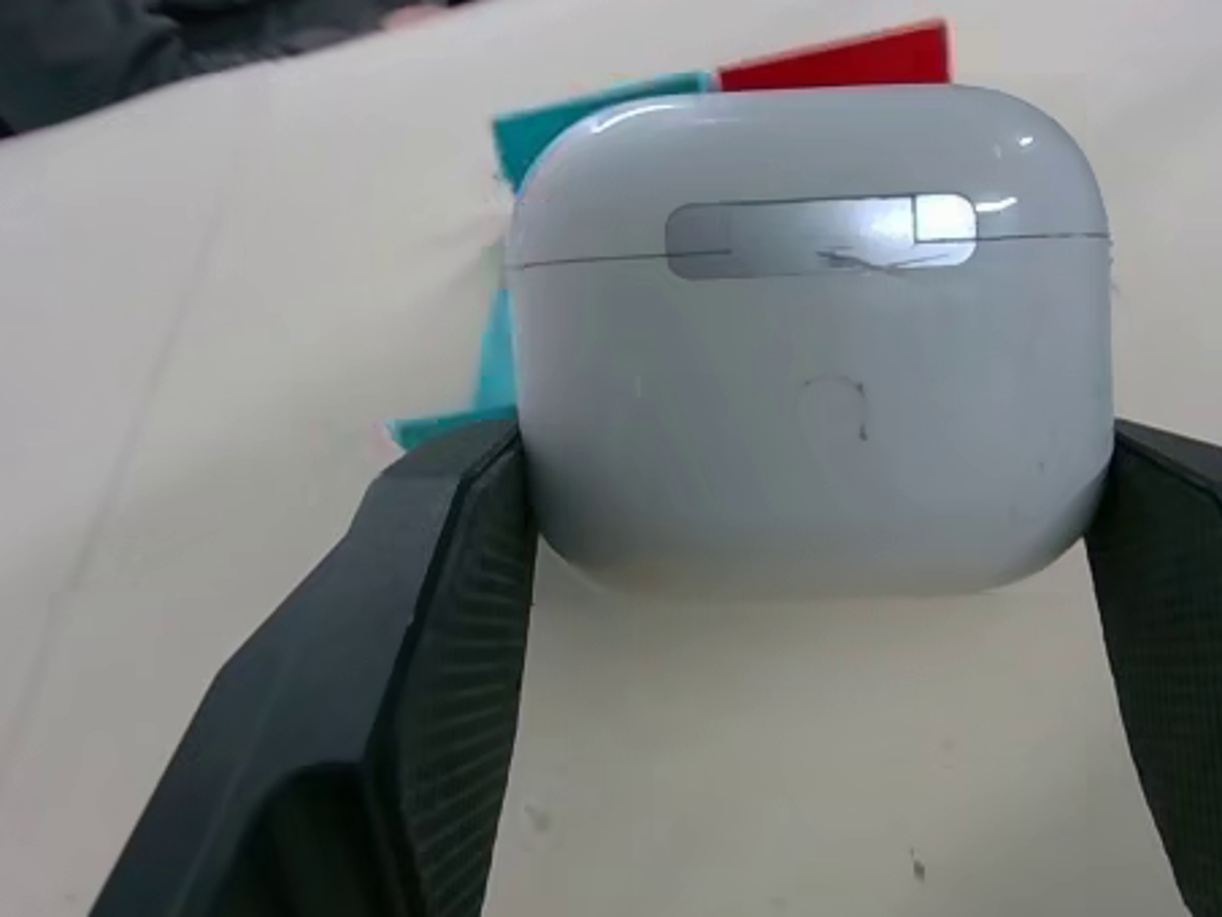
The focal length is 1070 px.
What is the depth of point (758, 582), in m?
0.092
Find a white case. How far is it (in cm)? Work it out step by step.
Position in the image: (807, 336)
Endpoints: (513, 346), (1108, 336)
Apparent size = √((1108 − 513)² + (346 − 336)²) = 595 px
Actual size ≈ 5.2 cm
Depth = focal length × actual size / apparent size = 1070 × 5.2 / 595 = 9.4 cm
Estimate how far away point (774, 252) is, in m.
0.088
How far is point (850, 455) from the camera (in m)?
0.089
